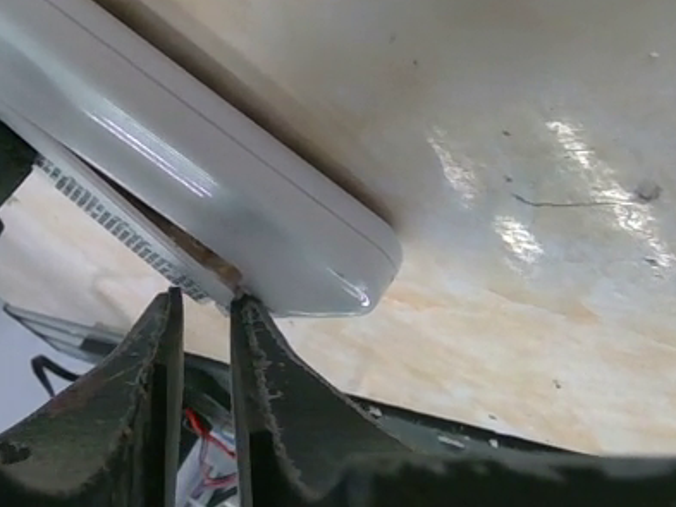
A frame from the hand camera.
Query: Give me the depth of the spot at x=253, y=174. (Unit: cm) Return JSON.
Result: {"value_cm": 11.9}
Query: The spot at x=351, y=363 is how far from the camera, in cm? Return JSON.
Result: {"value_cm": 23.0}
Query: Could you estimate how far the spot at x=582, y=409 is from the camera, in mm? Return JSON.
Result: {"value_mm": 169}
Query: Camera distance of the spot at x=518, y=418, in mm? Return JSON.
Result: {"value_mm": 195}
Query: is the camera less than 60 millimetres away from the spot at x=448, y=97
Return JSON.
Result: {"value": false}
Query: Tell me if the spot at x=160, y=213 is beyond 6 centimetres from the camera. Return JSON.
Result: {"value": true}
